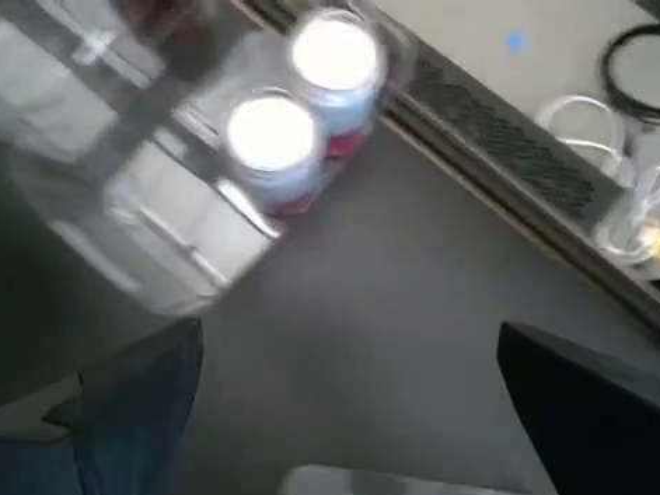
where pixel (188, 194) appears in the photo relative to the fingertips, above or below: Above
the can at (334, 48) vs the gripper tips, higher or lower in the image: Higher
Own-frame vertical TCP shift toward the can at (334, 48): Up
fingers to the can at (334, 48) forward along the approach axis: 23 centimetres
